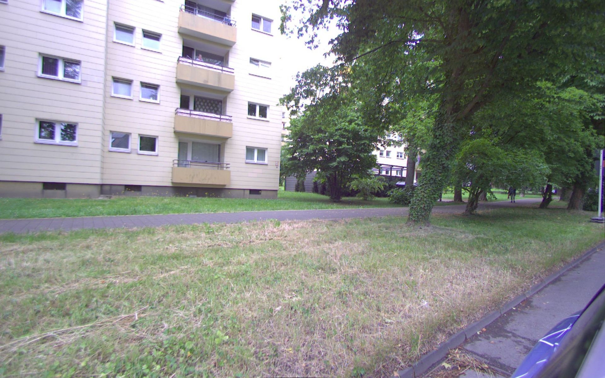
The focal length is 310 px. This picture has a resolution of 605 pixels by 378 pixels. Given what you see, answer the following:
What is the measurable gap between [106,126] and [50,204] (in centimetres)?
556

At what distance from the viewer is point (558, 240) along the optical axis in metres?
7.65

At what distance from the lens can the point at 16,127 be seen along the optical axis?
1269 cm

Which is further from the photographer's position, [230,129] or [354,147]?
[230,129]

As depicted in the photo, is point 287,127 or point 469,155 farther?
point 287,127

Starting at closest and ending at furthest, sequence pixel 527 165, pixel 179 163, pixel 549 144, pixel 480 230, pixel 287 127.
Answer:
pixel 480 230 < pixel 527 165 < pixel 549 144 < pixel 179 163 < pixel 287 127

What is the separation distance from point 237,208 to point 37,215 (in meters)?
5.84

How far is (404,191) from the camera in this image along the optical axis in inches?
774

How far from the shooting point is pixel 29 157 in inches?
509

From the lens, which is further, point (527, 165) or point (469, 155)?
point (469, 155)

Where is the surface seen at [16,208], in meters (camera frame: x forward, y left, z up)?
(9.59, 8.63, -0.69)

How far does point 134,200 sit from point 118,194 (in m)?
2.85

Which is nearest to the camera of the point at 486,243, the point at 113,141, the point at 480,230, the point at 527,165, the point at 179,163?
the point at 486,243

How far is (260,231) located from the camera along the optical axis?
7.29m

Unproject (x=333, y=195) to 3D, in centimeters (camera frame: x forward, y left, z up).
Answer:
(1925, -218, -62)

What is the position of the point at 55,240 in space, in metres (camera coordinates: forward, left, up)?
(5.19, 4.03, -0.89)

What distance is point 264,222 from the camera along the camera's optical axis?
28.3ft

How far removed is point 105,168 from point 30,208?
236 inches

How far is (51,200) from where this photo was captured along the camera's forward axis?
1206cm

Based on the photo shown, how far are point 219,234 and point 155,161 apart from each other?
11.9 metres

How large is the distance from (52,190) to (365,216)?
515 inches

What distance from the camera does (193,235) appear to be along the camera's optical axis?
6.27 metres

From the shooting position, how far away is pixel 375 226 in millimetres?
8768
